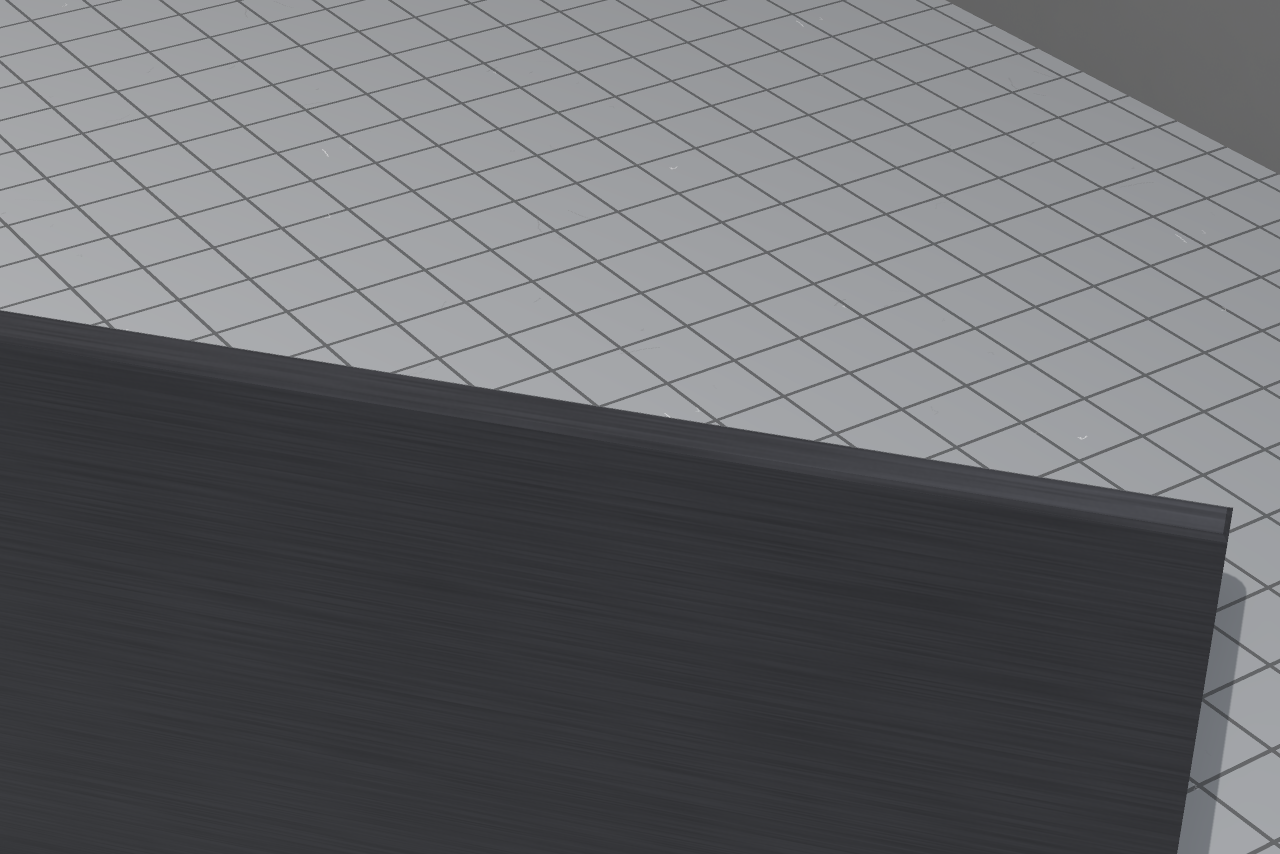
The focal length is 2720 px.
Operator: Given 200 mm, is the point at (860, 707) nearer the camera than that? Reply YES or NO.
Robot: NO
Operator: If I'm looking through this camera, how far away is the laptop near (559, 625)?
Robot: 536 mm
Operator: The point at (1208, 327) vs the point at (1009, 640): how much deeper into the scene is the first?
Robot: 445 mm
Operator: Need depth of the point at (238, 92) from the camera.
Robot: 1093 mm
